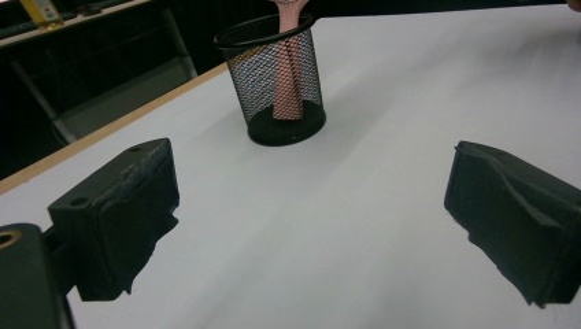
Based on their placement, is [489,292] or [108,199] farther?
[489,292]

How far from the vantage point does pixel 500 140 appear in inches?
9.09

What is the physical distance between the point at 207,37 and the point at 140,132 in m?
2.011

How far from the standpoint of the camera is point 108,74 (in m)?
1.588

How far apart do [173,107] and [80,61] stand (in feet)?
4.740

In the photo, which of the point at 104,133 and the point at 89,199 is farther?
the point at 104,133

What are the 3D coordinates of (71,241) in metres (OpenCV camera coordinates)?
(-0.048, 0.017, 0.065)

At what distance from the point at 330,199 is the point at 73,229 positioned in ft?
0.565

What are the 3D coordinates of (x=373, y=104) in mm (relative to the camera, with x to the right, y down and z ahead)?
(87, -63, 313)

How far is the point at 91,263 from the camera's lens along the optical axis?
6.6 cm

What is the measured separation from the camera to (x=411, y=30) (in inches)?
18.51

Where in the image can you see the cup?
(278, 82)

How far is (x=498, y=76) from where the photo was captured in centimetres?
30.7

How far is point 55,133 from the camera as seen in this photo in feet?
4.586

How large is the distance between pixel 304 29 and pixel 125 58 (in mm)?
1731

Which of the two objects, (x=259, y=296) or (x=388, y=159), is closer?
(x=259, y=296)

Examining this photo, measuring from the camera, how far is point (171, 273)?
19.4 cm

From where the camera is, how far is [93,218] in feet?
0.208
